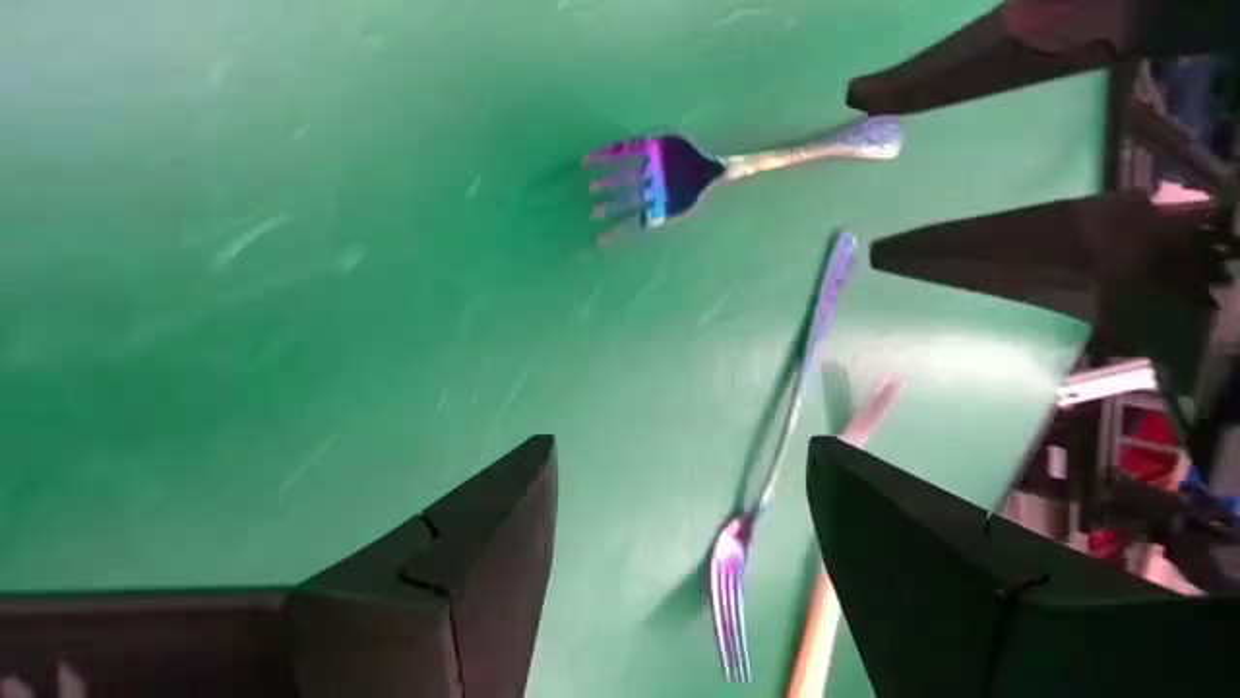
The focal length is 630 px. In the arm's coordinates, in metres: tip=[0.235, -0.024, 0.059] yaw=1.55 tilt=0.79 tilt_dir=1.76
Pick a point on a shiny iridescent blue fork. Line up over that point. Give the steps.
Shiny iridescent blue fork: at (665, 173)
Where the gripper would land: (483, 395)
Offset right in the image: about 0.054 m
Offset up in the image: about 0.055 m
Image right, in the arm's axes = (cos(yaw), sin(yaw)) = (cos(1.55), sin(1.55)) = (0.021, 1.000)
Image up, in the arm's axes = (-sin(yaw), cos(yaw)) = (-1.000, 0.021)
Move = offset right * image right + offset up * image up = 0.054 * (0.021, 1.000) + 0.055 * (-1.000, 0.021) = (-0.054, 0.055) m
Goal = tip + move = (0.235, -0.024) + (-0.054, 0.055) = (0.181, 0.031) m
Distance to move = sqrt((-0.054)^2 + 0.055^2) = 0.077 m
Lined up already (within 0.02 m)? 0.077 >= 0.02, so no
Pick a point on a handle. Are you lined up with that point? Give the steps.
Handle: at (867, 138)
Where the gripper would land: (483, 395)
Offset right in the image: about 0.186 m
Offset up in the image: about 0.077 m
Image right, in the arm's axes = (cos(yaw), sin(yaw)) = (cos(1.55), sin(1.55)) = (0.021, 1.000)
Image up, in the arm's axes = (-sin(yaw), cos(yaw)) = (-1.000, 0.021)
Move = offset right * image right + offset up * image up = 0.186 * (0.021, 1.000) + 0.077 * (-1.000, 0.021) = (-0.073, 0.188) m
Goal = tip + move = (0.235, -0.024) + (-0.073, 0.188) = (0.162, 0.164) m
Distance to move = sqrt((-0.073)^2 + 0.188^2) = 0.202 m
Lined up (within 0.02 m)? 0.202 >= 0.02, so no
